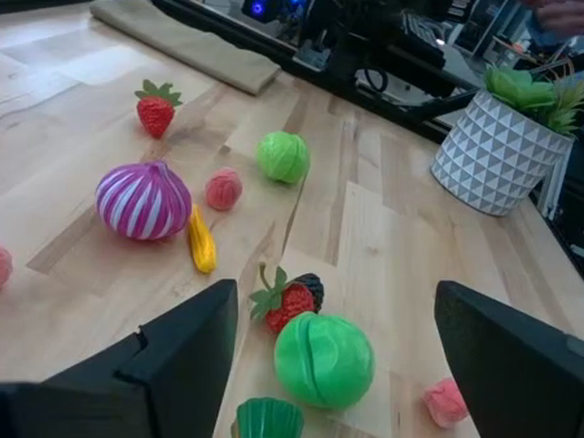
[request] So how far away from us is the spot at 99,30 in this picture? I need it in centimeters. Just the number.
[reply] 53
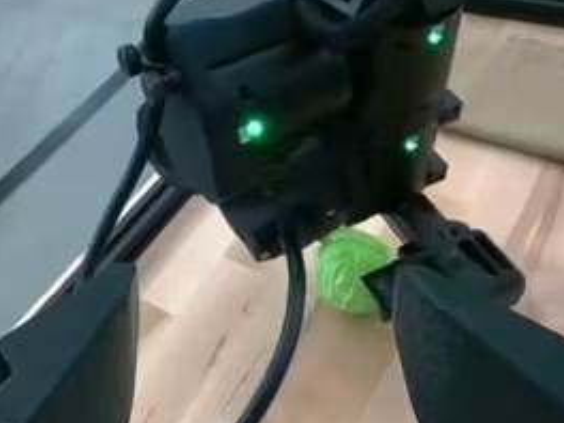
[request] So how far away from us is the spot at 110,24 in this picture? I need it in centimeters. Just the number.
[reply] 246
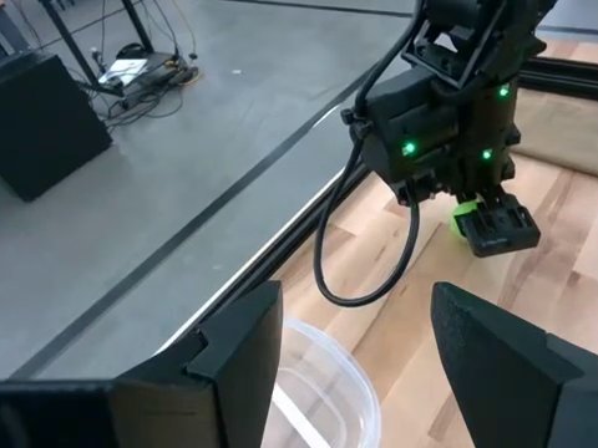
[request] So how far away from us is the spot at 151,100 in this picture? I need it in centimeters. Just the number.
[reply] 293
